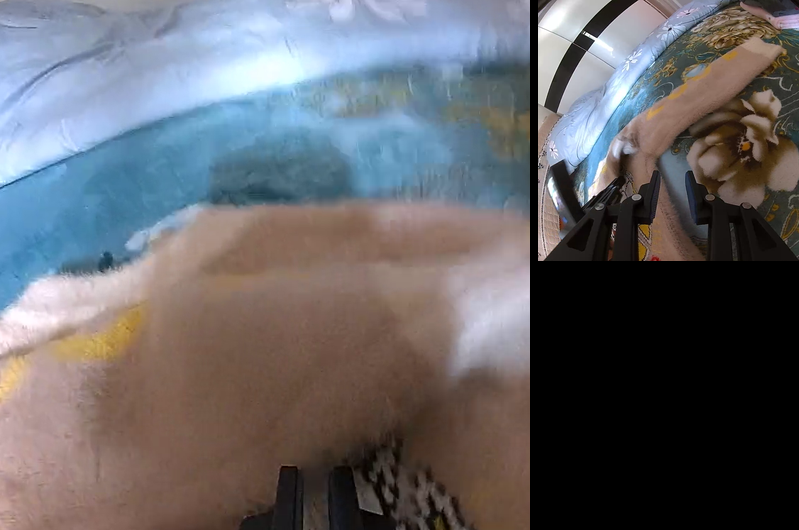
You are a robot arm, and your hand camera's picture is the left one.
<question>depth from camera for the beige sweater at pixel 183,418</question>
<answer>around 5.3 inches</answer>
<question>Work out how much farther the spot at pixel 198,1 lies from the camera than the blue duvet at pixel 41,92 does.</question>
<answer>around 11.4 inches</answer>
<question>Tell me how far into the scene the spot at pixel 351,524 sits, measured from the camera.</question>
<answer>around 3.1 inches</answer>
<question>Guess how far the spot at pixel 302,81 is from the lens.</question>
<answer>around 17.0 inches</answer>
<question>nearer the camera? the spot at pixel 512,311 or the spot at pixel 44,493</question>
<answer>the spot at pixel 44,493</answer>
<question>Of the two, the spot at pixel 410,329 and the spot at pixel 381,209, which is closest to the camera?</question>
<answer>the spot at pixel 410,329</answer>
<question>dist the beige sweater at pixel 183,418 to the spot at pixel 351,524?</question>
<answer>around 2.8 inches</answer>
